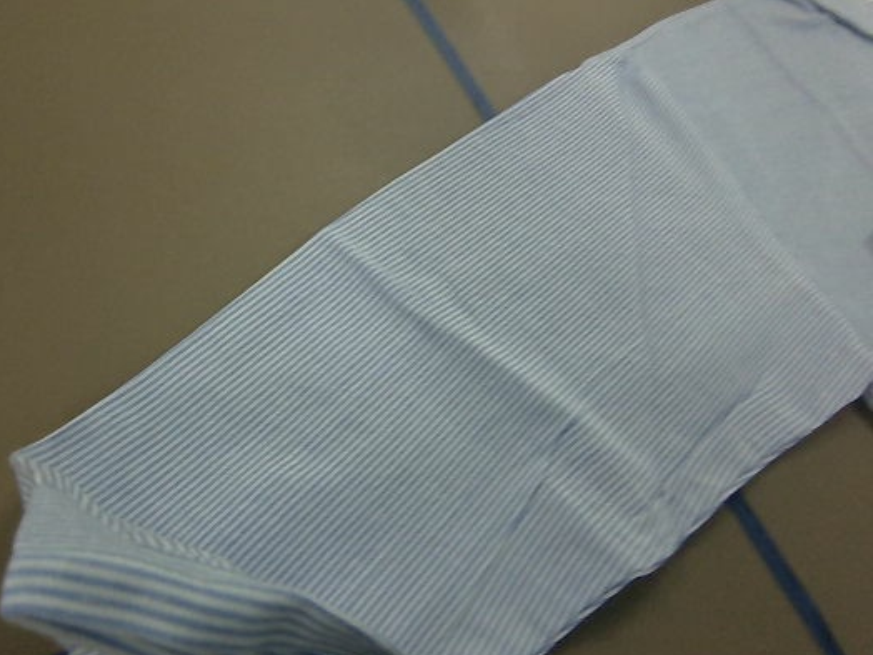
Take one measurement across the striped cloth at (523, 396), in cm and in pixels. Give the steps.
Actual span: about 18.7 cm
Edge pixels: (375, 195), (650, 569)
Span in pixels = sqrt((650 - 375)^2 + (569 - 195)^2) = 464 px
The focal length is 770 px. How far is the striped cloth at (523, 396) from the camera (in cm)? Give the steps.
Distance = focal length * actual span / span in pixels = 770 * 18.7 / 464 = 31.0 cm
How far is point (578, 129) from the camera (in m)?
0.404
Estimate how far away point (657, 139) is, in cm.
41.2
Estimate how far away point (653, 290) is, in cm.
35.1
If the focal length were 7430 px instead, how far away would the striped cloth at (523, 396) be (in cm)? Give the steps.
Distance = focal length * actual span / span in pixels = 7430 * 18.7 / 464 = 299.4 cm
